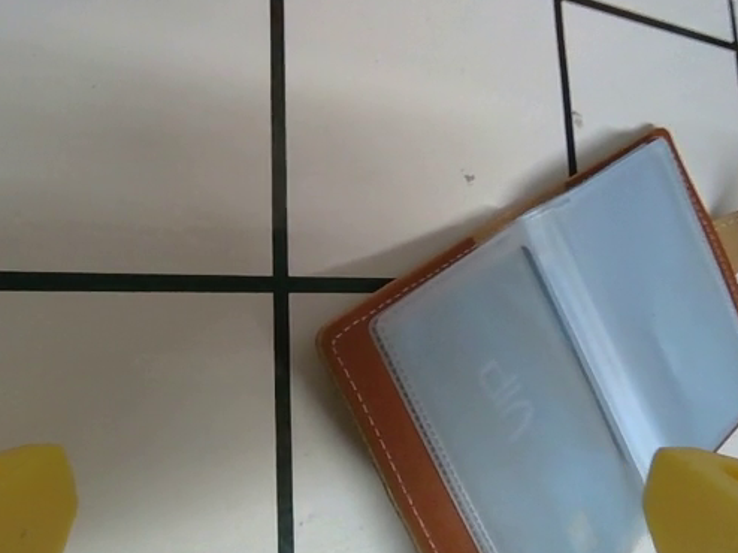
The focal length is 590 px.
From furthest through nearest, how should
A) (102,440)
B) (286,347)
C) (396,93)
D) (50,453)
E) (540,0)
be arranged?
(540,0) > (396,93) > (286,347) > (102,440) > (50,453)

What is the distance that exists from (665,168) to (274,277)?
13.8cm

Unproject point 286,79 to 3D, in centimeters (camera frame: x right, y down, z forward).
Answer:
(-2.1, -5.0, 14.8)

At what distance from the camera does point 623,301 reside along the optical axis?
0.18 m

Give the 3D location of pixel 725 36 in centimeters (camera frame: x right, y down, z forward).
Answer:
(14.6, -9.8, 24.1)

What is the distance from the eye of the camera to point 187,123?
5.31 inches

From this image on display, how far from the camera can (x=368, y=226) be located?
0.505ft

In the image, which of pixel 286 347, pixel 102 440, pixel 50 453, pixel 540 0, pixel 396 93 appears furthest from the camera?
pixel 540 0

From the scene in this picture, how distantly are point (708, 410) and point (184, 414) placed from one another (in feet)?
0.54

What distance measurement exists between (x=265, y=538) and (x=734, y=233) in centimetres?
19.0

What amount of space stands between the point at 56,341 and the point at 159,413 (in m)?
0.03

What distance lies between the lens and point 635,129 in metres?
0.21

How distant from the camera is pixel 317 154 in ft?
0.49

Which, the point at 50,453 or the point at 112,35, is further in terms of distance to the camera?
the point at 112,35

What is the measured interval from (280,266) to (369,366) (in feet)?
0.10

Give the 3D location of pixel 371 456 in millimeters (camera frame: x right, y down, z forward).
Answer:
(0, 41, 137)

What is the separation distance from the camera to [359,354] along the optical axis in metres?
0.14

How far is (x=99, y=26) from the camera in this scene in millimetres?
128

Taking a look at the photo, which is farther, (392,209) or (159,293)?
(392,209)

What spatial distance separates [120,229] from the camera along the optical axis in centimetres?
12.6

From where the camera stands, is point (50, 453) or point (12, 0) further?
point (12, 0)

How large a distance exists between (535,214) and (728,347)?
92 millimetres

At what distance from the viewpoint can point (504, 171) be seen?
177 mm
